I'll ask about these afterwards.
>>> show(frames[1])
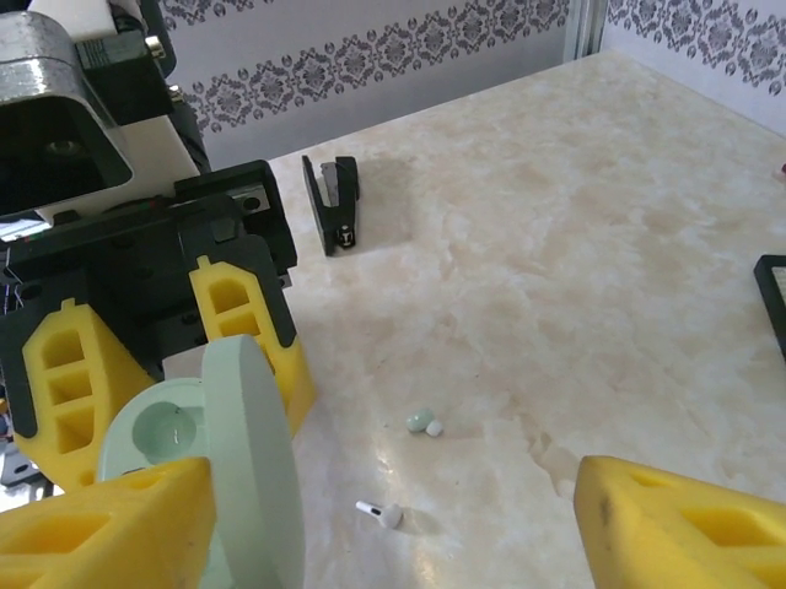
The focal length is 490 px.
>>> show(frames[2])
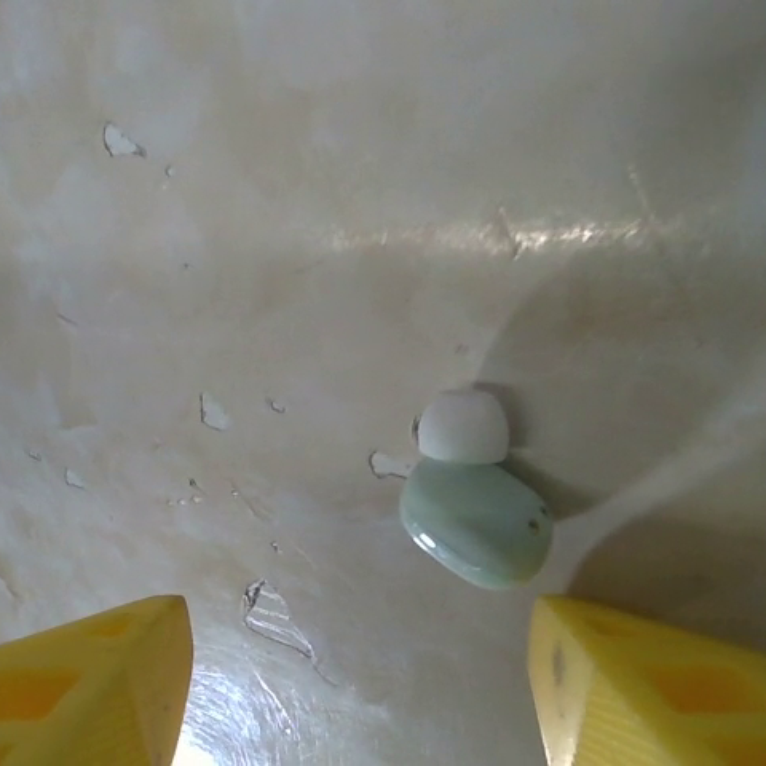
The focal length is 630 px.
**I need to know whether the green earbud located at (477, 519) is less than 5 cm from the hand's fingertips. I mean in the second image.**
Yes.

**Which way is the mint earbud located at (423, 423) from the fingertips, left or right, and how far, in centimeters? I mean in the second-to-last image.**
Right by 2.3 cm.

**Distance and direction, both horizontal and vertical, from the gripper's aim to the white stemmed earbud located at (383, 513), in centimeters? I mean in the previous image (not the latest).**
Left by 0.6 cm; down by 19.7 cm.

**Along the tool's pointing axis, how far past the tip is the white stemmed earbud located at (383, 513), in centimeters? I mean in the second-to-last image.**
About 15.9 cm.

